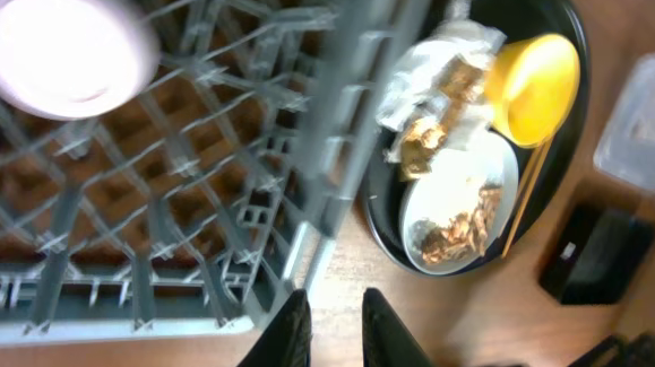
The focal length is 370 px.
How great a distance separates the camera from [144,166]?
27.6 centimetres

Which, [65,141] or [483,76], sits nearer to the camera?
[65,141]

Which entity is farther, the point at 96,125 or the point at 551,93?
the point at 551,93

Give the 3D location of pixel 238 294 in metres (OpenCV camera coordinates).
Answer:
(-0.082, 0.102, 0.342)

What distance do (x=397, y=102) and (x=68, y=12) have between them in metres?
0.268

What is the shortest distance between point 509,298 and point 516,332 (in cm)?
10.6

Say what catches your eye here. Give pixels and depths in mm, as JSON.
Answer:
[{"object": "pink cup", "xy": [61, 47], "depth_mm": 152}]

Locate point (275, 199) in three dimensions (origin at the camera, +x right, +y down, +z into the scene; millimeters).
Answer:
(-45, 14, 324)

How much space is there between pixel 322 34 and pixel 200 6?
9.5 cm

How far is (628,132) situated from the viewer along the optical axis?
1.763 feet

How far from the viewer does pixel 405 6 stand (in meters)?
0.229

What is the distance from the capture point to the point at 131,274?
0.291 meters

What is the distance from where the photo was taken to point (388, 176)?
394mm

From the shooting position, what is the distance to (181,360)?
35.7 centimetres

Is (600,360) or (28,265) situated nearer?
(28,265)

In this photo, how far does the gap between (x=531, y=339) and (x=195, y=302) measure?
2.196ft

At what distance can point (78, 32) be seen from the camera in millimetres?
152

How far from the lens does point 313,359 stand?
446 millimetres
